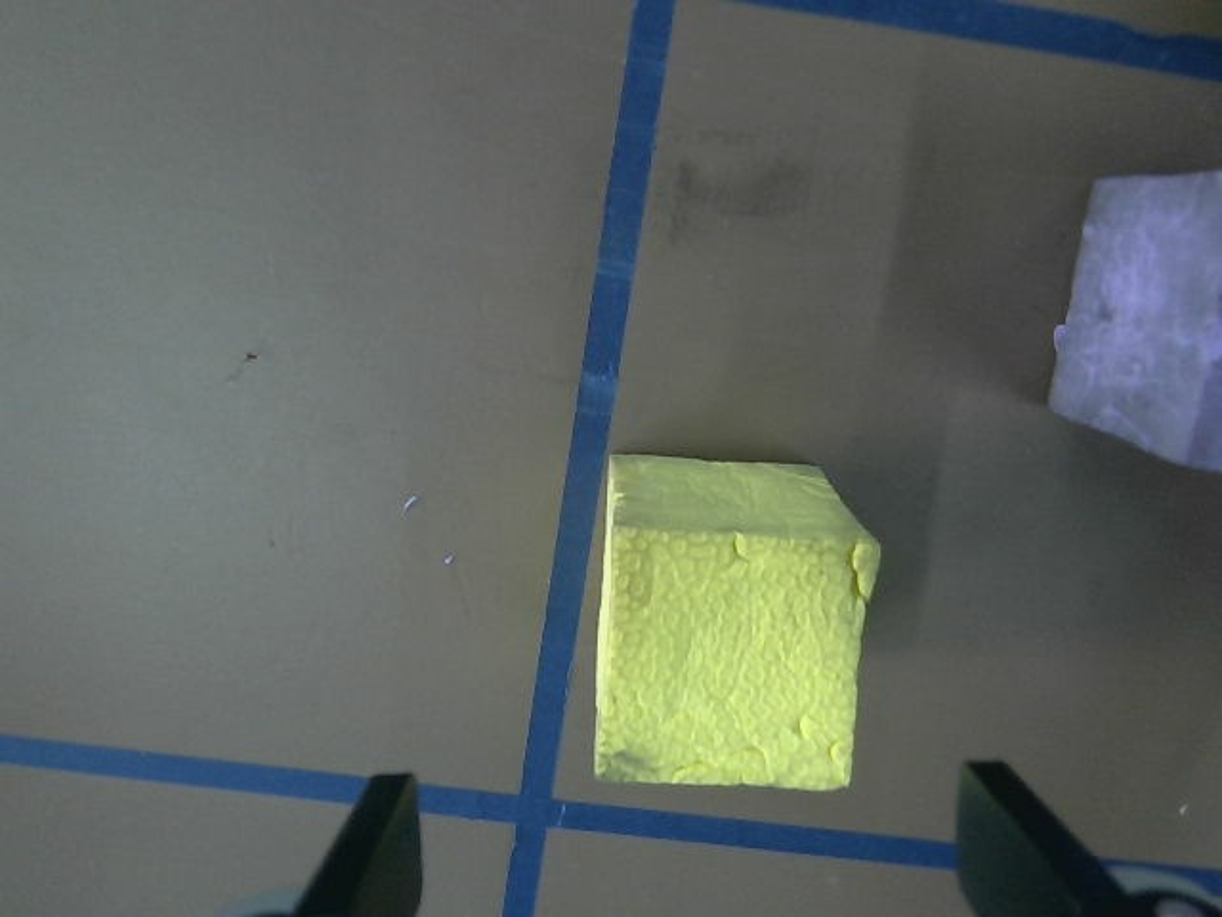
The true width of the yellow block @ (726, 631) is 5.6 cm.
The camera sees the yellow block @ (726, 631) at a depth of 18.8 cm.
